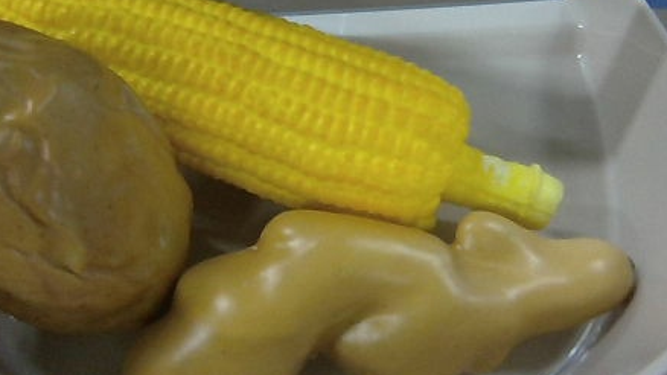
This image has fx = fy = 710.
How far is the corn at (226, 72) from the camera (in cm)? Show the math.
Actual size: about 4.5 cm
Edges: (194, 168), (247, 11)
Apparent size = sqrt((247 - 194)^2 + (168 - 11)^2) = 166 px
Distance from the camera = focal length * actual size / apparent size = 710 * 4.5 / 166 = 19.2 cm
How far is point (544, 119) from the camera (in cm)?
24.2
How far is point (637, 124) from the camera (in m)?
0.237
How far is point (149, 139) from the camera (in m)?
0.170
